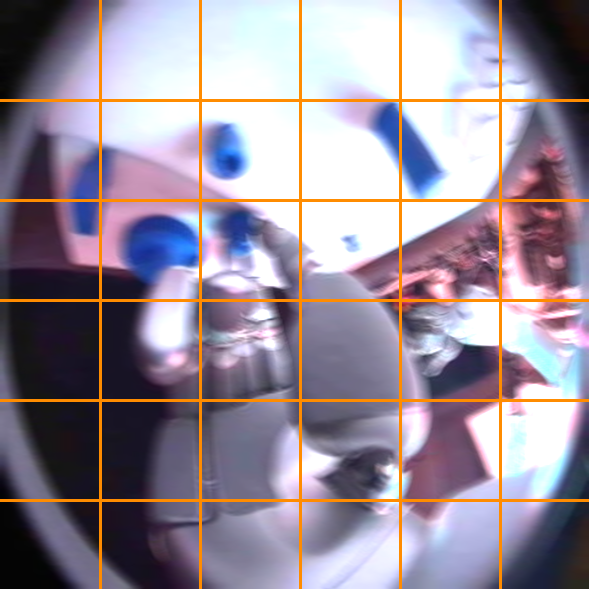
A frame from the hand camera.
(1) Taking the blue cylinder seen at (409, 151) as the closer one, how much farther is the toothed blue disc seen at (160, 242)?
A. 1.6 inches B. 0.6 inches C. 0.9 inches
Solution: A
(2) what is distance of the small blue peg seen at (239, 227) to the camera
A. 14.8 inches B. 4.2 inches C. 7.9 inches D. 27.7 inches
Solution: B
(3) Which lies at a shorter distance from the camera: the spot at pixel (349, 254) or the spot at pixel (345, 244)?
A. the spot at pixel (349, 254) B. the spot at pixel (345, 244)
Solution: B
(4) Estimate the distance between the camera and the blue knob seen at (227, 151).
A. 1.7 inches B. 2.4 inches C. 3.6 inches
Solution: A
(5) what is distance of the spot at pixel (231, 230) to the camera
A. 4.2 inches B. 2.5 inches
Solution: A
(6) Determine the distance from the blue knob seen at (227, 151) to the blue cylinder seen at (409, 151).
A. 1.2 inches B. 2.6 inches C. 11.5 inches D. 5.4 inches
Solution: B
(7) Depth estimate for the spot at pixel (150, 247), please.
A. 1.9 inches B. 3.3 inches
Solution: B
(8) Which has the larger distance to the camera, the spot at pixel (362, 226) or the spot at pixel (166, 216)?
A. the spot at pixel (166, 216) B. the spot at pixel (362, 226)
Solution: B
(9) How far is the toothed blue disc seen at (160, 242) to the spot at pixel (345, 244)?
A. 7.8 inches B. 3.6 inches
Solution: A
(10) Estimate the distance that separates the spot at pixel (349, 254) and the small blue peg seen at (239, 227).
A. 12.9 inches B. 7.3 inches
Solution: B
